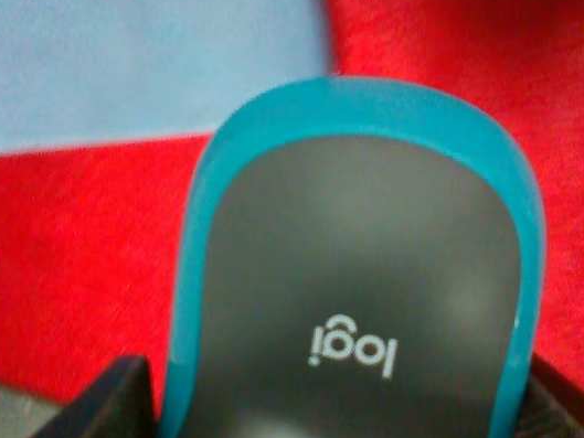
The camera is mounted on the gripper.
[request] Of the two, the spot at (244, 79) and the spot at (233, 330), which is closest to the camera?
[reply] The spot at (233, 330).
[request] How far back is the spot at (43, 88) relative to the spot at (304, 153), as seen by the camera (cm)?
[reply] 16.6 cm more distance.
[request] What's the z-distance of the spot at (223, 45) from the camera (cm)?
[reply] That's 23.8 cm.
[request] Need depth of the spot at (474, 96) from the camera. Measure in cm.
[reply] Maybe 24.5 cm.
